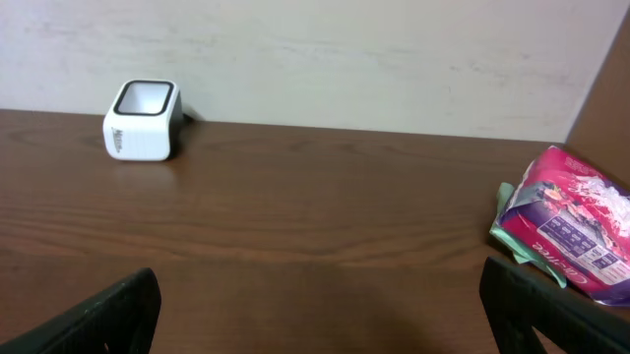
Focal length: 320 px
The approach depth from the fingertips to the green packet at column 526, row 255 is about 19.3 cm.
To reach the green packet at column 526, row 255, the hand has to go right.
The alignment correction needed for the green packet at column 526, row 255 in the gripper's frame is 21.9 cm to the right and 13.9 cm down.
